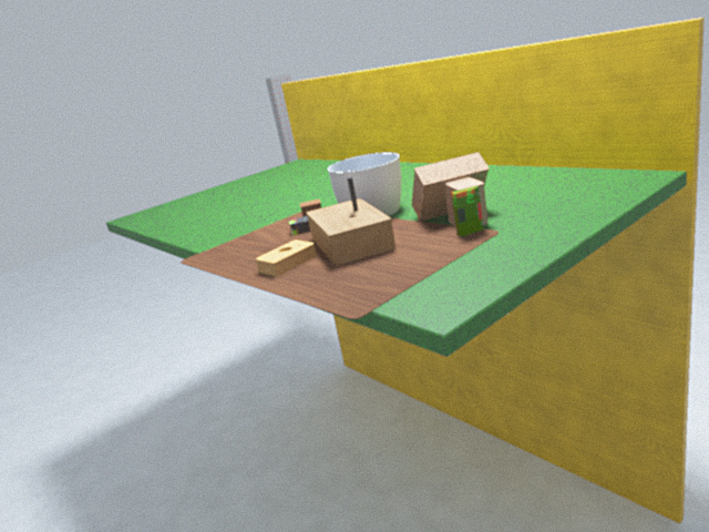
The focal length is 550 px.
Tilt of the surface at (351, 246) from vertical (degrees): 0
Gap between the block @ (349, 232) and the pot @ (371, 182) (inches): 0.4
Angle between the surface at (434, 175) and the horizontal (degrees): 34
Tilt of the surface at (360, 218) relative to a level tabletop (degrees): 0
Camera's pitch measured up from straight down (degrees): 69
